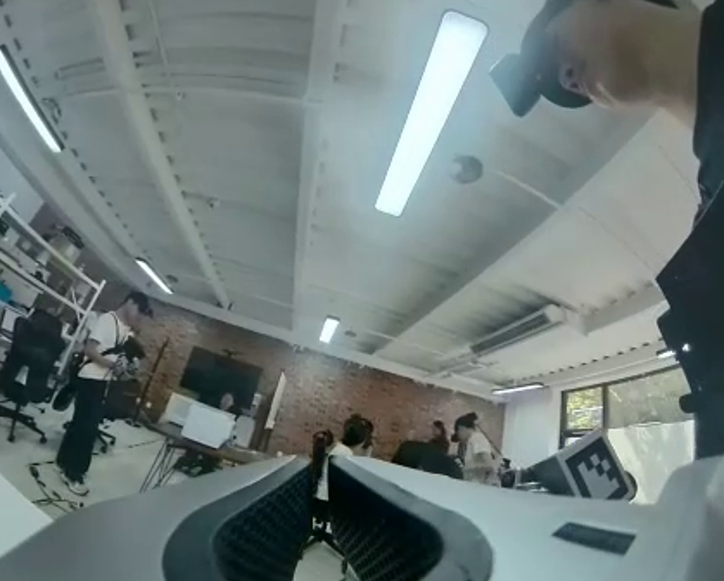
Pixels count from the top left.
Which has the larger distance to the camera, the point at column 555, row 270 or the point at column 552, row 400?
(1) the point at column 555, row 270
(2) the point at column 552, row 400
Answer: 2
Can you tell if the point at column 315, row 298 is closer to the camera than the point at column 296, row 128?
(1) No
(2) Yes
Answer: 1
How far is the point at column 441, row 163 from where the picture was taken?
(1) 1.82m
(2) 3.15m
(3) 5.45m
Answer: 1
between the point at column 168, row 156 and the point at column 206, row 312 which is further from camera
(1) the point at column 168, row 156
(2) the point at column 206, row 312
Answer: 2
how far is the point at column 441, row 163 from the point at column 296, row 128 in real life
(1) 1.07m
(2) 1.72m
Answer: 1
